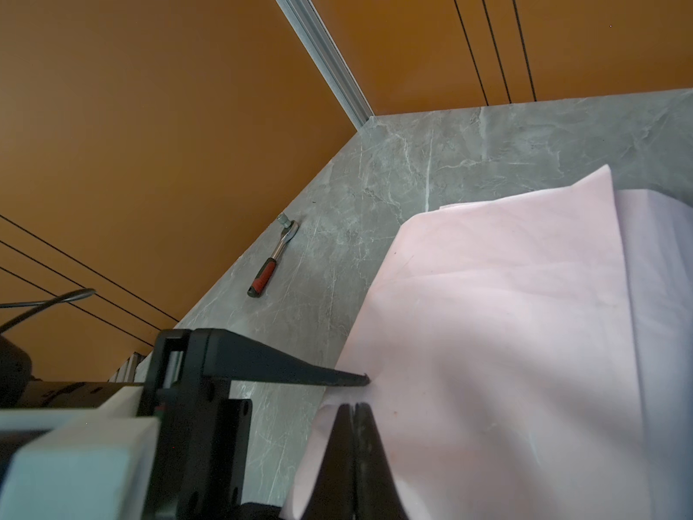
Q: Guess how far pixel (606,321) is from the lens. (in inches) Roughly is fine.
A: 4in, roughly.
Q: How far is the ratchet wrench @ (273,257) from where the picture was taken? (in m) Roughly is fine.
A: Approximately 0.50m.
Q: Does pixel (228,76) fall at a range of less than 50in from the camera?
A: Yep.
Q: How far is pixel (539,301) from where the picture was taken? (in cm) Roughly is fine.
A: The camera is 13cm from pixel (539,301).
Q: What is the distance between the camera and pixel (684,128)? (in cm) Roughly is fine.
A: Close to 22cm.
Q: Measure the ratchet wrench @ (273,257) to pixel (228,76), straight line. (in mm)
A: Just about 353mm.
